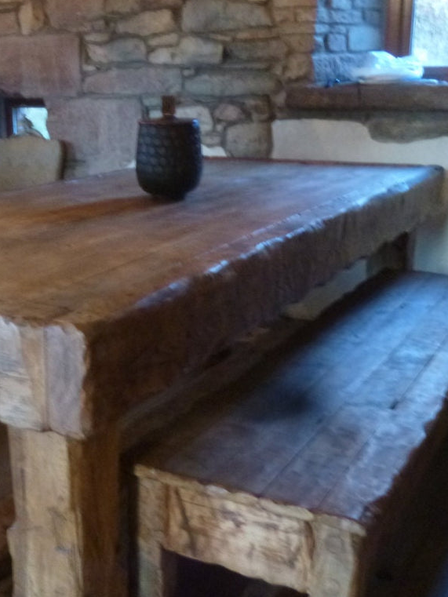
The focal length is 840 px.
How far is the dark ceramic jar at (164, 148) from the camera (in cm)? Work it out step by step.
Endpoints: (169, 95), (168, 200)
Physical size ≈ 25.6 cm
Size in pixels = √((169 − 168)² + (200 − 95)²) = 105 px
Depth = focal length × physical size / size in pixels = 840 × 25.6 / 105 = 204.8 cm
